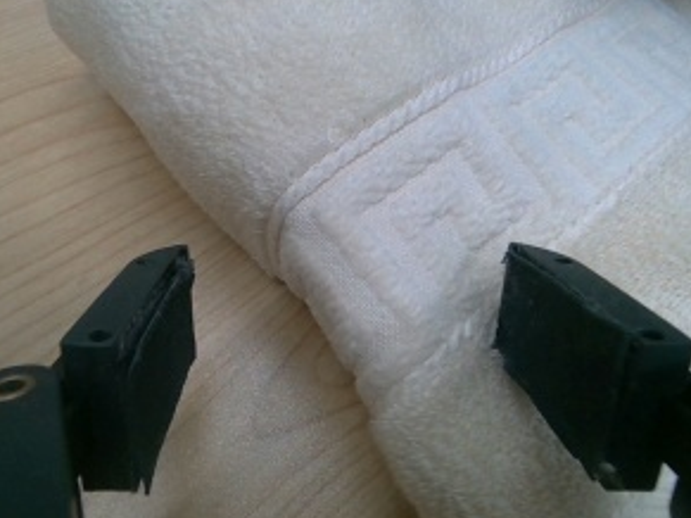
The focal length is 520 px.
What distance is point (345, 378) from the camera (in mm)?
126

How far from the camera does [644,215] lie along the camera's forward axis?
0.422 ft

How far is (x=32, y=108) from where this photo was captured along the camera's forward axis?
5.97 inches

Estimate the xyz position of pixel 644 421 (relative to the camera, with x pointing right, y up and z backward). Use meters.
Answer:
(0.038, -0.021, -0.071)

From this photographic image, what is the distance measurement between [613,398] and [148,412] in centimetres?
6.4

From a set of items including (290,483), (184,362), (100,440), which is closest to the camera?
(100,440)

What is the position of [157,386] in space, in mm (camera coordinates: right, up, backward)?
(-29, -20, -77)

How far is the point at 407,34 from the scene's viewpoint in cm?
12.0

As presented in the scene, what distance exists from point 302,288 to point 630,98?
10.1 cm

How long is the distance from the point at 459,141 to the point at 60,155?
113 millimetres

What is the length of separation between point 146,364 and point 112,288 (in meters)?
0.014

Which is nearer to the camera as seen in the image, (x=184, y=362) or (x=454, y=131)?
(x=184, y=362)

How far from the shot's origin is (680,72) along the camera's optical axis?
0.151m

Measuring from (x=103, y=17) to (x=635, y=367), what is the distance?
0.129 meters

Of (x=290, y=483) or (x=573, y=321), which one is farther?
(x=290, y=483)

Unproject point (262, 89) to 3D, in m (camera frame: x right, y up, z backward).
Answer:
(-0.018, 0.036, -0.107)

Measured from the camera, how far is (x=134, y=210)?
14.0cm

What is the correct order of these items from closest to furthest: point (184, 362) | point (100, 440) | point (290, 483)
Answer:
point (100, 440)
point (184, 362)
point (290, 483)

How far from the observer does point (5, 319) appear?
0.118 m

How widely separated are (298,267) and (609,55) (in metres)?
0.106

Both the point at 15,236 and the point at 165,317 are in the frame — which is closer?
the point at 165,317

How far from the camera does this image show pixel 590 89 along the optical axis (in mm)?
138

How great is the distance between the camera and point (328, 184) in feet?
0.338
